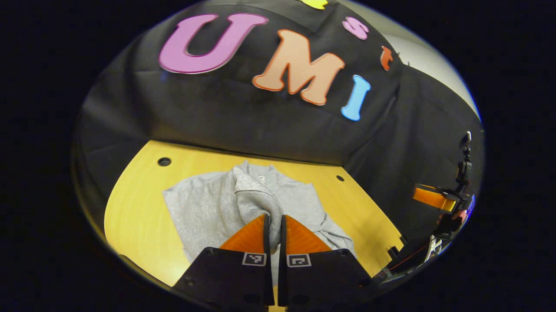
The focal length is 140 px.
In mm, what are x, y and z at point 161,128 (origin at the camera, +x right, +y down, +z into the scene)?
(-442, -127, 381)

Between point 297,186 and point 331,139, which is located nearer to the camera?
point 297,186

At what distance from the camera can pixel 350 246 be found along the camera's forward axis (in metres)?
0.29

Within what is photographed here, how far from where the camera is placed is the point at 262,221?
4.57 inches

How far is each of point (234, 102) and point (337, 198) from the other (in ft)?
1.94

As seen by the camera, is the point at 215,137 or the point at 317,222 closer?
the point at 317,222

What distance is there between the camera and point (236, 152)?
573 millimetres

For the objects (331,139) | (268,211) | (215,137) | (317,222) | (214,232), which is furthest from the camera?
(331,139)

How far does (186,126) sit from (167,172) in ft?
0.66

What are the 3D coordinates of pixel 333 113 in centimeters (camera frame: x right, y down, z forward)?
(24.4, -22.5, 54.9)

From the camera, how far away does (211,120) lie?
0.43 meters

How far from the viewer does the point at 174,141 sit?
440 millimetres

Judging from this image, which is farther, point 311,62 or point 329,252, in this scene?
point 311,62

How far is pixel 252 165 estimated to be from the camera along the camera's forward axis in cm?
52.8

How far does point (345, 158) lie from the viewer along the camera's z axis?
2.623ft

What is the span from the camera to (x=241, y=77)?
356mm

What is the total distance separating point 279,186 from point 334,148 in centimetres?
41.3

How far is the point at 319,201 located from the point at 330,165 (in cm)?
41.9

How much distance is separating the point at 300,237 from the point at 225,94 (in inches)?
18.15

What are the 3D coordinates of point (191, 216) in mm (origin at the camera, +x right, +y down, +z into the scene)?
(-181, 140, 225)

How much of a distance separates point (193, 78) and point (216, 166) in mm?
354

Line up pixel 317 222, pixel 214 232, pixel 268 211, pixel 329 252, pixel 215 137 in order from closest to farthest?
pixel 329 252
pixel 268 211
pixel 214 232
pixel 317 222
pixel 215 137

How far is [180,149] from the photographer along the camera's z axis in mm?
444
